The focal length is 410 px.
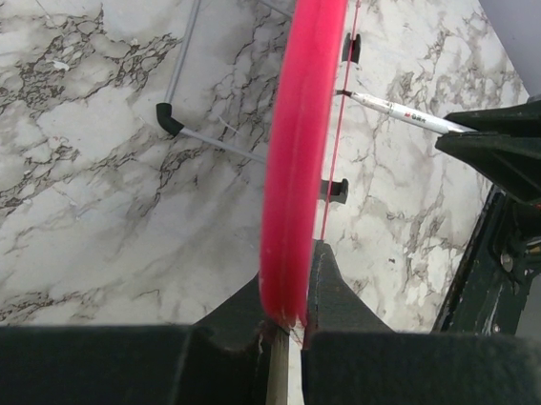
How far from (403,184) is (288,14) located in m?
0.22

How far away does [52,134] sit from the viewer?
271mm

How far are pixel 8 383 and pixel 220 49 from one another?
13.72 inches

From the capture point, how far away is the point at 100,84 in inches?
11.52

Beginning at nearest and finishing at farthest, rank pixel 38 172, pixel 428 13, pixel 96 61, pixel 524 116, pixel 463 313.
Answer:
pixel 524 116, pixel 38 172, pixel 96 61, pixel 463 313, pixel 428 13

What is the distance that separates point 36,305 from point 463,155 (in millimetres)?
278

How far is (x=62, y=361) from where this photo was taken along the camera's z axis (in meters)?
0.03

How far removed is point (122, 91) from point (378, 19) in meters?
0.33

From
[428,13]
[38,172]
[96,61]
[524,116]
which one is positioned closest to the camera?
[524,116]

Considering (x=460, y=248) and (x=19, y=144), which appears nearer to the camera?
(x=19, y=144)

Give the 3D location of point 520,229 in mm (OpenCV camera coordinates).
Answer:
(362, 39, 558)

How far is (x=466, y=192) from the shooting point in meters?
0.52

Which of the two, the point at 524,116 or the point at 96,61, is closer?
the point at 524,116

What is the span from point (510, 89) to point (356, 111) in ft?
1.35

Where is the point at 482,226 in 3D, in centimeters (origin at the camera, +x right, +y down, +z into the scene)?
(28.3, 3.2, 52.1)

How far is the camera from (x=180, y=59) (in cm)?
32.9

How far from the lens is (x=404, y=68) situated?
0.50 meters

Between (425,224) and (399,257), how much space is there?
64 mm

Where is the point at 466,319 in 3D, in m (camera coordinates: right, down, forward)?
(0.232, 0.140, 0.465)

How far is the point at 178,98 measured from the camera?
32.1 centimetres

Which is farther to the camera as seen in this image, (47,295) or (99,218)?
(99,218)

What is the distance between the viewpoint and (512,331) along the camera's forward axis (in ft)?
1.69

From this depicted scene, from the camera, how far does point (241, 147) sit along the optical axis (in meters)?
0.34
